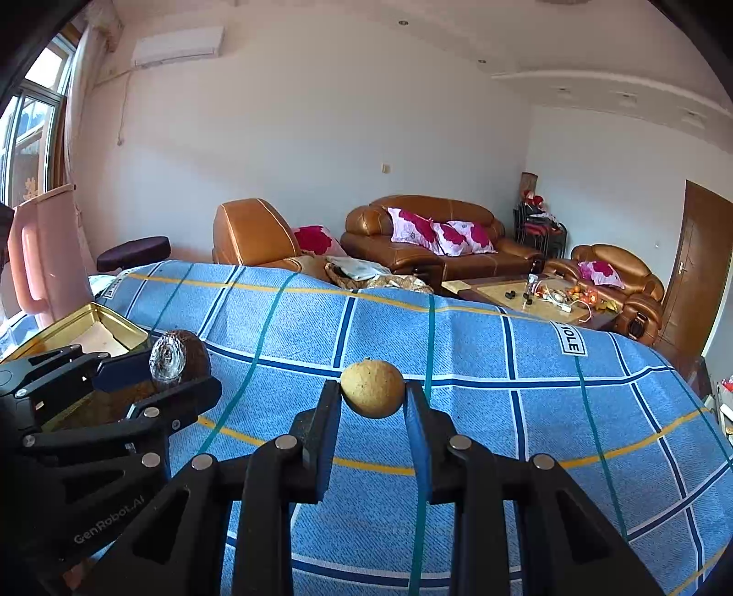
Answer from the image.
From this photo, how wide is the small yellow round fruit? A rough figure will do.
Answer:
1 inch
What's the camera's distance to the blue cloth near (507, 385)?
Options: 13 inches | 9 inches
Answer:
9 inches
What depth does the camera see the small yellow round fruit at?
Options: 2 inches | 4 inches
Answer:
4 inches
